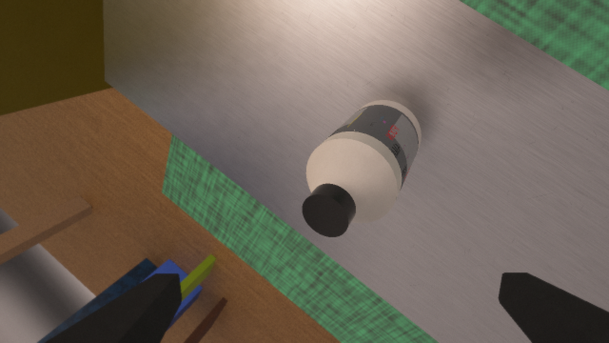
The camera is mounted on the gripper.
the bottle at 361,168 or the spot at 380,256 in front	The bottle at 361,168.
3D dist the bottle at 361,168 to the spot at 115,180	249.4 cm.
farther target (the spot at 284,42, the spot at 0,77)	The spot at 0,77.
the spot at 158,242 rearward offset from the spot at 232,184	195.0 cm.
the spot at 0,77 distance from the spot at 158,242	213.6 cm.
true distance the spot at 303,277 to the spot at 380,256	13.5 cm.
